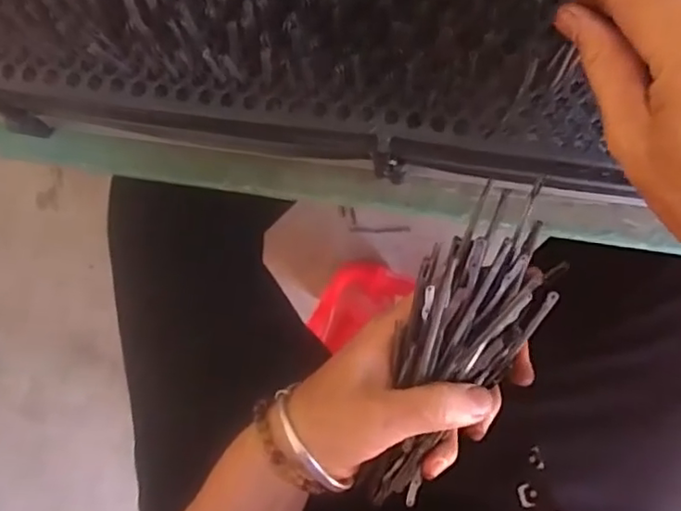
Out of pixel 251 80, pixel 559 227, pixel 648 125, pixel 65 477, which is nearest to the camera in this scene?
pixel 648 125

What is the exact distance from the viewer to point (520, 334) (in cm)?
29.0

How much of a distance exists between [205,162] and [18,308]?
0.791m

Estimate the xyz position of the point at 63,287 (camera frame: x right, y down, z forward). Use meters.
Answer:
(-0.466, 0.053, 1.030)

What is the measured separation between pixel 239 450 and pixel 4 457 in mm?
972

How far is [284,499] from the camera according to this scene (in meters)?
0.321

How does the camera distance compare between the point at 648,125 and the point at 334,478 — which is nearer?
the point at 648,125

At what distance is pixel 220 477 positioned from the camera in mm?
316

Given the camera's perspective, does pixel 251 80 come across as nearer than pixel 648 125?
No

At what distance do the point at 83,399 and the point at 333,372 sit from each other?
2.884 feet

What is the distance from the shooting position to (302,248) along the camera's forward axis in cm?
97.9

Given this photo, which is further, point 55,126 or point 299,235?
point 299,235

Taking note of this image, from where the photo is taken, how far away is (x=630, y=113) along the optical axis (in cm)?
20.6

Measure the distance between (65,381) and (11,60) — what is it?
0.838 metres

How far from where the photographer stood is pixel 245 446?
31.7 cm

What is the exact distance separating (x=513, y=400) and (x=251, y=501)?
7.74 inches

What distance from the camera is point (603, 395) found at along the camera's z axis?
412 millimetres

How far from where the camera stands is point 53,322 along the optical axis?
102.7 centimetres

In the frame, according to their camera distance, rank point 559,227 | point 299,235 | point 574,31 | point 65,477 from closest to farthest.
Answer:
point 574,31 → point 559,227 → point 299,235 → point 65,477

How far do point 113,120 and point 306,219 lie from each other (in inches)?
23.73

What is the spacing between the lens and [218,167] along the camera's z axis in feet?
1.296

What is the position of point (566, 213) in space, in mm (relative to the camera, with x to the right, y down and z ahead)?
(138, -25, 371)

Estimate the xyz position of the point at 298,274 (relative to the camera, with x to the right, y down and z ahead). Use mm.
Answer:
(-67, 30, 984)
